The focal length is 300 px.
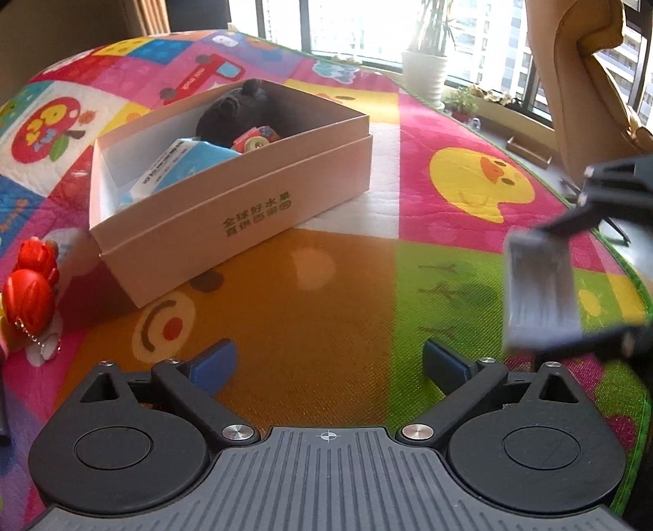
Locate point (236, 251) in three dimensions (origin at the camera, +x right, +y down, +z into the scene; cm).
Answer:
(-6.0, -1.2, 19.7)

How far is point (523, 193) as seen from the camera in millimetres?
251

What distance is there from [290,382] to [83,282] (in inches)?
7.54

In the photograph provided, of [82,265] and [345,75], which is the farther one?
[345,75]

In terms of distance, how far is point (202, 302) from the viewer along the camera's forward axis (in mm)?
176

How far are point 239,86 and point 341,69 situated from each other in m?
0.313

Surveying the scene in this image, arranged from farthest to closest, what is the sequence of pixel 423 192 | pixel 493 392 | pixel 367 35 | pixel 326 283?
pixel 367 35, pixel 423 192, pixel 326 283, pixel 493 392

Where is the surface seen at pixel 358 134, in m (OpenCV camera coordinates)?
(0.022, -0.095, 0.200)

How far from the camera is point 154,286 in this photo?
0.170 metres

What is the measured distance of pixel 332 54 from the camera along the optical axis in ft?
7.256

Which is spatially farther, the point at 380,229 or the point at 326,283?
the point at 380,229

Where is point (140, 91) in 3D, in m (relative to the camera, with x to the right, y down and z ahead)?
(-0.284, -0.270, 0.340)

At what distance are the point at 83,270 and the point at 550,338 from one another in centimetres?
32.8

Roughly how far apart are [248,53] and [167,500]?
0.620 meters

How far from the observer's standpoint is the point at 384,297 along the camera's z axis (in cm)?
17.7

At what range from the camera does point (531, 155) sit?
134.2 cm

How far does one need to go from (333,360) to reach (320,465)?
0.105 m

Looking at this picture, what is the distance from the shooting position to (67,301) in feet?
0.581

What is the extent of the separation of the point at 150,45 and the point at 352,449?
2.095 ft

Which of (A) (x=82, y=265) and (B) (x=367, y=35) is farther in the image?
(B) (x=367, y=35)

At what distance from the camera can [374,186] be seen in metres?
0.252

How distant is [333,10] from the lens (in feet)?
6.638

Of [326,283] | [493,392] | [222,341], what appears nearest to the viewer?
[493,392]
